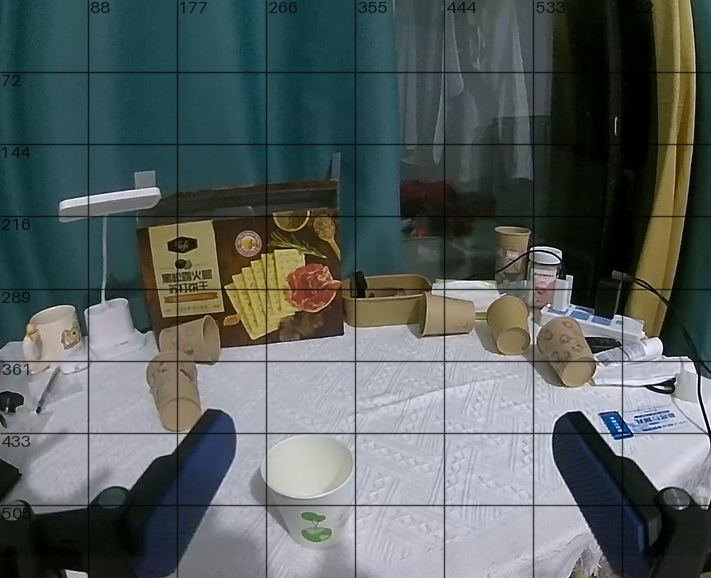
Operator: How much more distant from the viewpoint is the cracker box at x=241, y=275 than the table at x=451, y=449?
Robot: approximately 0.227 meters
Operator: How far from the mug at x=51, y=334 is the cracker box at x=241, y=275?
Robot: approximately 0.380 meters
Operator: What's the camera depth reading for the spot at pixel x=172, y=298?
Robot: approximately 0.626 meters
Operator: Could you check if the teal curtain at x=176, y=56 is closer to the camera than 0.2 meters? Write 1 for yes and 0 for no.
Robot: 0
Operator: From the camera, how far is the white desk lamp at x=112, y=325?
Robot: approximately 0.643 meters
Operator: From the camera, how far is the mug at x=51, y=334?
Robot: approximately 0.561 meters
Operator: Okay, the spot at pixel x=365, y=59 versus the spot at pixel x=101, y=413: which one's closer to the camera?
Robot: the spot at pixel x=101, y=413
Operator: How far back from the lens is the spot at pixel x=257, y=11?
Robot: approximately 0.595 meters
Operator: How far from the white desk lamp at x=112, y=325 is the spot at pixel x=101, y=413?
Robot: approximately 0.222 meters
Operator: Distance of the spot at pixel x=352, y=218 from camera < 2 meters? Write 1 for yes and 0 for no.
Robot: 1
